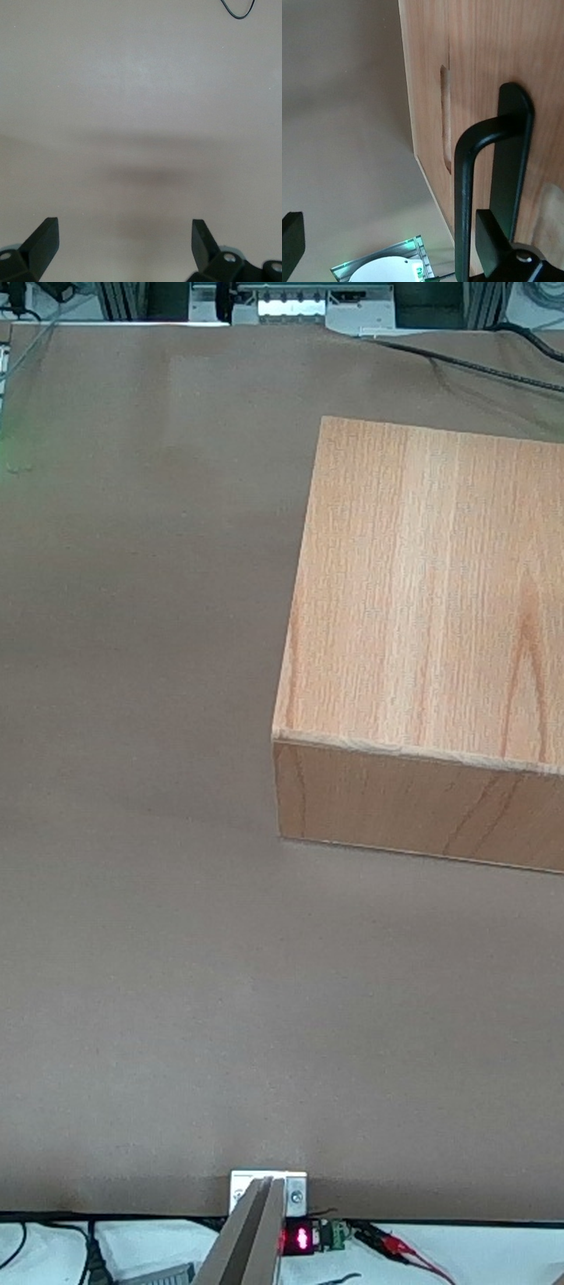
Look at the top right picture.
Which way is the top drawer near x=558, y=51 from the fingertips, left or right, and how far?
Right 2.8 inches.
